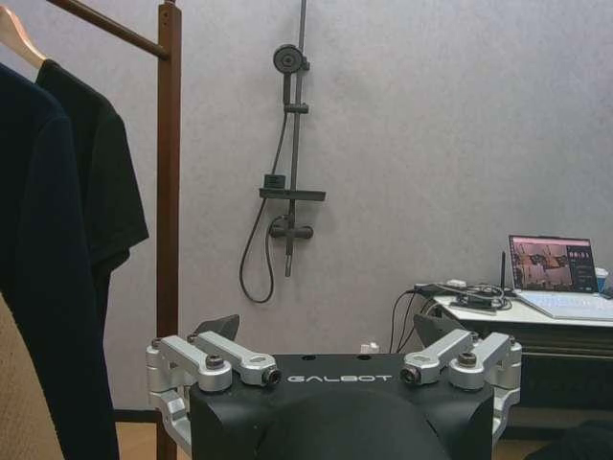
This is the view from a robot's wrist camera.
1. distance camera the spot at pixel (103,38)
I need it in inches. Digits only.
62.3
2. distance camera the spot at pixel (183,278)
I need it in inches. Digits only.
66.1
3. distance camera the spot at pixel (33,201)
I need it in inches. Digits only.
15.2
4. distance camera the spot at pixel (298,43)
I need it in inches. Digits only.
63.3
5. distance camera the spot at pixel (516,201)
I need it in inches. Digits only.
66.2
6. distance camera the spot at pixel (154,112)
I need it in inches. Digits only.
63.9
